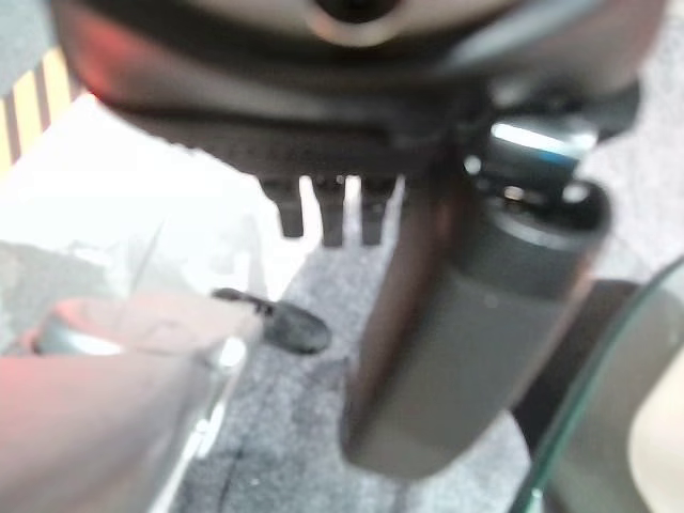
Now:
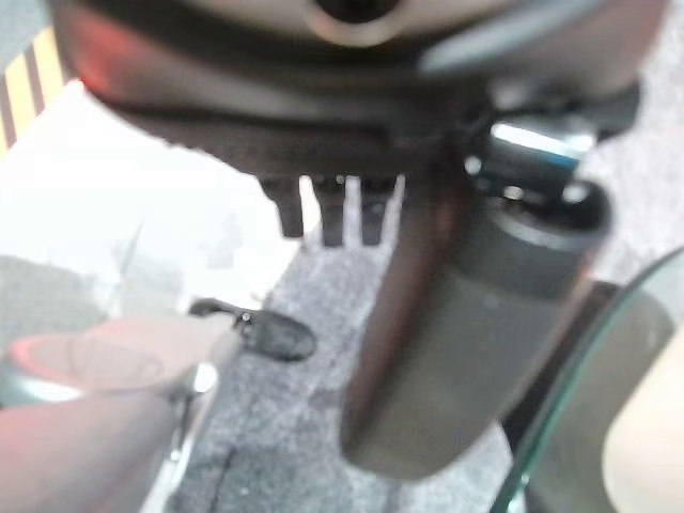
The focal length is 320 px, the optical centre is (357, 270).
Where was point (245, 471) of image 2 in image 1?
[256, 462]
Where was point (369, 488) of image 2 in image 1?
[377, 487]
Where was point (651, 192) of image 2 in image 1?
[665, 205]
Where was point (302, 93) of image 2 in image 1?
on the gripper
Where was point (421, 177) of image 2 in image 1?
on the gripper
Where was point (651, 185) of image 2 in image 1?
[666, 197]
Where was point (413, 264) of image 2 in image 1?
on the gripper
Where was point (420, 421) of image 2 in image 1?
on the gripper
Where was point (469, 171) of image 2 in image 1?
on the gripper
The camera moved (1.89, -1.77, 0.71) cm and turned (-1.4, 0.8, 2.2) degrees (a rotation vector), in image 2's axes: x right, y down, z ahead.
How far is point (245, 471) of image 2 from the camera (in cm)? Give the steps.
Match in image 1: (256, 462)
Lens distortion: small
Corrected for the turn = (256, 462) rotated by (1.4, -0.8, -2.2) degrees = (260, 456)
Disparity in x = 260 − 245 = 15 px
Pixels from centre = 260 − 357 = -97 px
Depth = (focal length × move right − pixels from centre × move ahead) / disparity = (320 × 1.89 − (-97) × 0.71) / 15 = (604.8 − (-68.87)) / 15 = 673.67 / 15 = 44.9 cm
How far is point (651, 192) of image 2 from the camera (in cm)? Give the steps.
Match in image 1: (665, 205)
Lens distortion: small
Corrected for the turn = (665, 205) rotated by (1.4, -0.8, -2.2) degrees = (655, 186)
Disparity in y = 186 − 192 = -6 px, too small to triangulate
Estimated depth ≈ 74.7 cm
